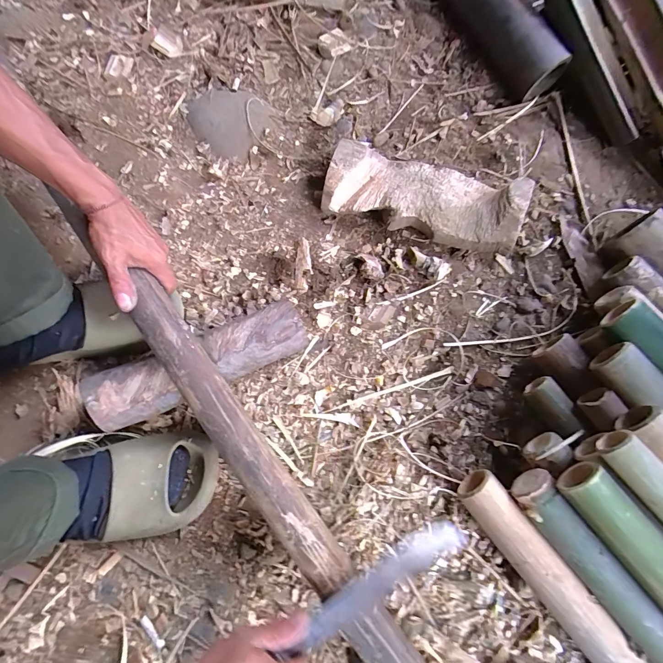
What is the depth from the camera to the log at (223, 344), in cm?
45.7
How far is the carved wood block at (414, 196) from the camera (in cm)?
53.0
